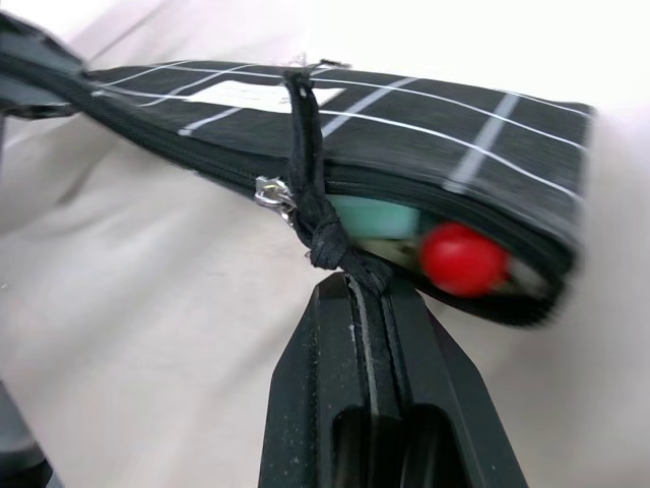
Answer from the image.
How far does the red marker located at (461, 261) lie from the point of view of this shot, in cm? 8.0
